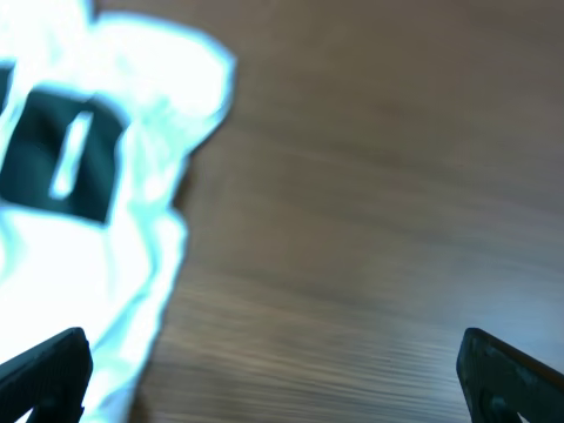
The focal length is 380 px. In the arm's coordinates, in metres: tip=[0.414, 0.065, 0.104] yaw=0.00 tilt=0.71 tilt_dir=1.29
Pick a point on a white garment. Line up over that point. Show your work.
White garment: pixel (20, 272)
Going straight down, the gripper lands at: (225, 319)
Gap right in the picture ~ -0.093 m
Gap up in the picture ~ 0.021 m
Picture right, in the arm's axes = (cos(yaw), sin(yaw)) = (cos(0.00), sin(0.00)) = (1.000, 0.000)
Picture up, in the arm's axes = (-sin(yaw), cos(yaw)) = (0.000, 1.000)
Move = gap right * picture right + gap up * picture up = -0.093 * (1.000, 0.000) + 0.021 * (0.000, 1.000) = (-0.093, 0.021) m
Goal = tip + move = (0.414, 0.065) + (-0.093, 0.021) = (0.321, 0.086) m
Distance to move = sqrt((-0.093)**2 + 0.021**2) = 0.095 m
Lined up already (within 0.02 m)? 0.095 >= 0.02, so no
